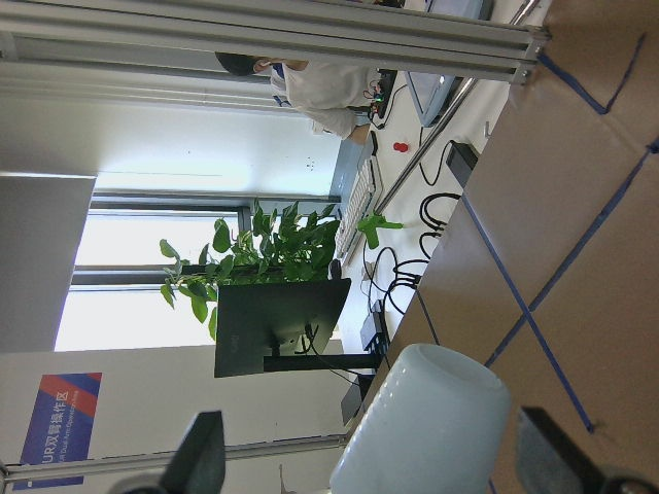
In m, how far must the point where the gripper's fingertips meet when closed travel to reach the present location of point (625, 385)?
0.423

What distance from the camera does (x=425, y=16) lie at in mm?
528

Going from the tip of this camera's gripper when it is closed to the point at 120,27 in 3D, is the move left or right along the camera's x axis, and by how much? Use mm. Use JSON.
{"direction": "left", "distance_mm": 217}

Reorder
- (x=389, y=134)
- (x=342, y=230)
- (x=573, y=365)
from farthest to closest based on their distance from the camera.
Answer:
(x=342, y=230)
(x=389, y=134)
(x=573, y=365)

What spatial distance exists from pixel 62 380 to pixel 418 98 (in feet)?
8.034

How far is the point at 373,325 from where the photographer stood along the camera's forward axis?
4.405 feet

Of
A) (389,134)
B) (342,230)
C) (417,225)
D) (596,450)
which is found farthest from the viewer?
(342,230)

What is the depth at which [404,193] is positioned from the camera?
3.888 ft

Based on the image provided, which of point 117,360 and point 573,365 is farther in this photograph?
point 117,360

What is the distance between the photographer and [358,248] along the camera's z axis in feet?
5.093

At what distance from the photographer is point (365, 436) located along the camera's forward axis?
0.738 feet

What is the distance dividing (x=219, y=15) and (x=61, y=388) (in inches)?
102.93

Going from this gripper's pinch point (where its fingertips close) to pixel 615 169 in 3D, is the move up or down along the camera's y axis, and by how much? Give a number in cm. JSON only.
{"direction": "up", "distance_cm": 13.6}

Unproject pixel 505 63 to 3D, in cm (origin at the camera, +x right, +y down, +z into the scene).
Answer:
(21.0, -22.3, 58.0)

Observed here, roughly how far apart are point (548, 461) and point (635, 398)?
1.376 feet

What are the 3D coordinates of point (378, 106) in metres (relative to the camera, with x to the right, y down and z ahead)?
(0.129, -0.389, 1.325)

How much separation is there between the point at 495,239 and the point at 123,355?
2537mm

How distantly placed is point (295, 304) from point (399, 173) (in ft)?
1.386

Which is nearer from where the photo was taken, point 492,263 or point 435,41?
point 435,41

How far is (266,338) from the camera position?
1.264m

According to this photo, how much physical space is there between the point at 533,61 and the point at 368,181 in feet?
2.582

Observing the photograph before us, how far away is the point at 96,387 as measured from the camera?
255.1cm

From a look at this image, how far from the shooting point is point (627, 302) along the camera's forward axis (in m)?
0.468

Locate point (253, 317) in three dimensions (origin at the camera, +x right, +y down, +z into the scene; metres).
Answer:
(-0.192, 0.174, 1.181)

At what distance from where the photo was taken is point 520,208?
24.81 inches

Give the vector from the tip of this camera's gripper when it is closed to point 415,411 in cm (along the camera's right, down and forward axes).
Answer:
(2.6, 1.6, 5.5)

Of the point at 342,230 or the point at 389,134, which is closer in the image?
the point at 389,134
